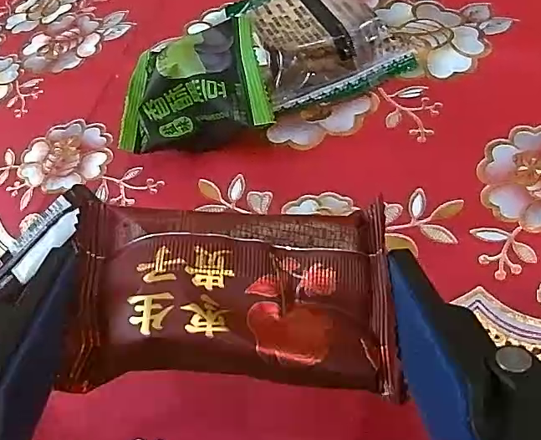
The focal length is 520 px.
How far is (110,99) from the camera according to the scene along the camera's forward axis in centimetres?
23.8

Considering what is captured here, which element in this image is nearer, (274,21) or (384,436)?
(384,436)

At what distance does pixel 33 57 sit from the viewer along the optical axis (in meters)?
0.27

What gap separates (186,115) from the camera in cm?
20.3

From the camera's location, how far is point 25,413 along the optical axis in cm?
7.9

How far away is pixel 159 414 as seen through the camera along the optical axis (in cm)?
15.6

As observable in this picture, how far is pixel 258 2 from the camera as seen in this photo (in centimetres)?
21.9

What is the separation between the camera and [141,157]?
214mm

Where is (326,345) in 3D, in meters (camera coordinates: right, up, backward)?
(0.012, -0.026, -0.106)

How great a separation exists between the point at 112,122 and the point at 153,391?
0.420 feet

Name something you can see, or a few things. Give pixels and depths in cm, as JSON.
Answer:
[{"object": "brown snack packet", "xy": [227, 299], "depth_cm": 10.6}]

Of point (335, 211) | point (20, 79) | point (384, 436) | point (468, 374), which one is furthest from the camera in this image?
point (20, 79)

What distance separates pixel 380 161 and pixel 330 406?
90 millimetres

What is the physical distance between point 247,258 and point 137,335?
0.03 m

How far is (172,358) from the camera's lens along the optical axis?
0.10 metres

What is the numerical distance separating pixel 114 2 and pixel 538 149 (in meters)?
0.25

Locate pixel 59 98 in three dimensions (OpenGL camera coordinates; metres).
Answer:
(-0.110, 0.061, -0.247)

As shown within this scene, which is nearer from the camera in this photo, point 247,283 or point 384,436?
point 247,283
